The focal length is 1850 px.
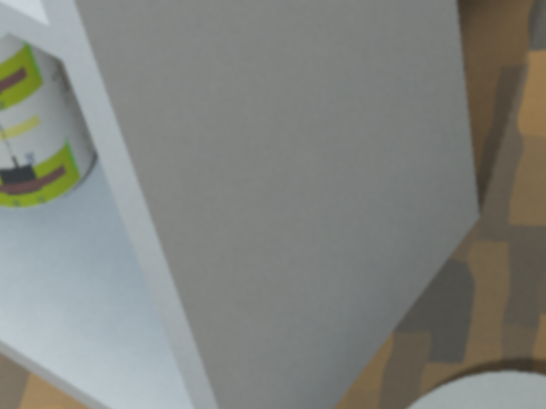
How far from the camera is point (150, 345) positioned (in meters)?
0.803

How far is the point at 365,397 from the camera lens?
790 millimetres

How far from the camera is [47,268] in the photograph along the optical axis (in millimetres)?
834

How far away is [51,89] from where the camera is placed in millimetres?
802

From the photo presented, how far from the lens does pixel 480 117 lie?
86.6cm

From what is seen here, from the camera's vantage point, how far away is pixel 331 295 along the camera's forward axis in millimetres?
736

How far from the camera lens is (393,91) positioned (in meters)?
0.702
